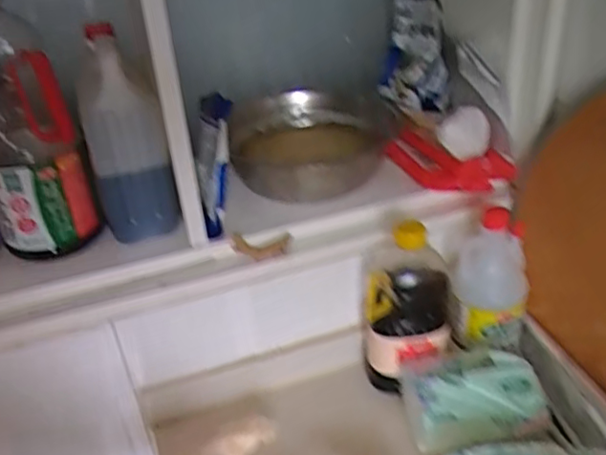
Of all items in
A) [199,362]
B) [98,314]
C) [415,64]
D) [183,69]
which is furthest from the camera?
[183,69]

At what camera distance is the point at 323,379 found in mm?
784

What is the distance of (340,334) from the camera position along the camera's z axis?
778mm

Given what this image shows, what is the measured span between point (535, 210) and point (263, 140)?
377 mm

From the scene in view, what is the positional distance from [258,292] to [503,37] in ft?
1.331

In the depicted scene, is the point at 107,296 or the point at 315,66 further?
the point at 315,66

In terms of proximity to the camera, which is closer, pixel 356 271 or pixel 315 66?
pixel 356 271

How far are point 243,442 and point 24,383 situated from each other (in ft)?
0.824

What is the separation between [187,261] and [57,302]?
0.144 metres

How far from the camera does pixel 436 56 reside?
0.795 m

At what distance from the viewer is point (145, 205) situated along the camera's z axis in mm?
695

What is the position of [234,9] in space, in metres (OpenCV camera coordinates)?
(-0.099, -0.318, 0.897)

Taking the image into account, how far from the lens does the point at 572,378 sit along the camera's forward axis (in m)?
0.694

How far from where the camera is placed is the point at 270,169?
0.734m

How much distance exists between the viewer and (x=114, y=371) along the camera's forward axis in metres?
0.708

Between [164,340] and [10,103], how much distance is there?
12.77 inches

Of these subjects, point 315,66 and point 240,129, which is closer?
point 240,129

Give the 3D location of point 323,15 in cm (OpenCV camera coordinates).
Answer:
(3.3, -34.5, 100.4)

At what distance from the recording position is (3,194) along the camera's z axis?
0.647 meters

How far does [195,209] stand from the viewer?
695mm

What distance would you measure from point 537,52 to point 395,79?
0.649ft

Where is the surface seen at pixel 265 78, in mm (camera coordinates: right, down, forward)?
(-68, -266, 1103)

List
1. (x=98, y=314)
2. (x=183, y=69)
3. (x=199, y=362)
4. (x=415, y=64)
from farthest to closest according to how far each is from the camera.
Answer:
(x=183, y=69)
(x=415, y=64)
(x=199, y=362)
(x=98, y=314)
